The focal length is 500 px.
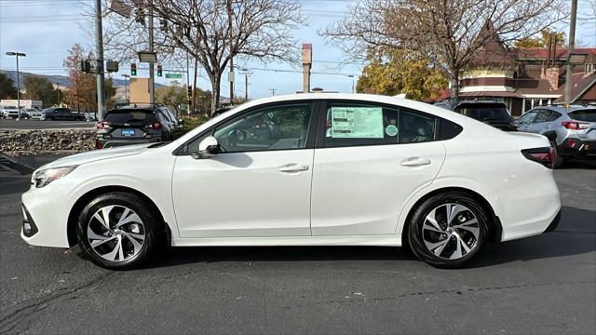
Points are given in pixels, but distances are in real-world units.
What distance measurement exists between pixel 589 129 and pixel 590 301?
8756 mm

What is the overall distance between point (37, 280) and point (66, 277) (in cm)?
23

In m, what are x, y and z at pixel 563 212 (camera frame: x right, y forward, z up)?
(3.71, 7.03, -0.63)

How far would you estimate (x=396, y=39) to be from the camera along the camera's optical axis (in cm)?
1873

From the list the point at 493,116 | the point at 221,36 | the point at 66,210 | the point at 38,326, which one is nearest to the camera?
the point at 38,326

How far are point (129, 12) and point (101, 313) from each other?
14.5 m

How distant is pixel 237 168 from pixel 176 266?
1123mm

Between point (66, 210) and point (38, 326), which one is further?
point (66, 210)

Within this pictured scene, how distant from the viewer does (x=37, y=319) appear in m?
3.63

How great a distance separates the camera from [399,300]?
397cm

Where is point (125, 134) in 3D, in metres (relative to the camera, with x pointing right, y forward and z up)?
(-4.41, 12.85, 0.84)

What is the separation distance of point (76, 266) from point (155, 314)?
4.75ft

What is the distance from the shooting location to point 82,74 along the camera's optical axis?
63156mm

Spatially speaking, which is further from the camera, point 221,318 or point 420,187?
point 420,187

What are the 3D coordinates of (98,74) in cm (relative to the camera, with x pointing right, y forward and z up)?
(-678, 1708, 314)

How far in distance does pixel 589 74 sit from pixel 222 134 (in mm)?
51879

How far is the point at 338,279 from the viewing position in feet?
14.4

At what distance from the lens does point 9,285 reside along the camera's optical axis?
4.28 metres

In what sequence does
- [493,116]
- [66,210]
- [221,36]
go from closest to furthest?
[66,210]
[493,116]
[221,36]

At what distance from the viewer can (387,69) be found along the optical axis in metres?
25.6

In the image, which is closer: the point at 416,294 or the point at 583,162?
the point at 416,294

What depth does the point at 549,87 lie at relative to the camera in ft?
171

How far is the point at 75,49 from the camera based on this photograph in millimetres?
59375
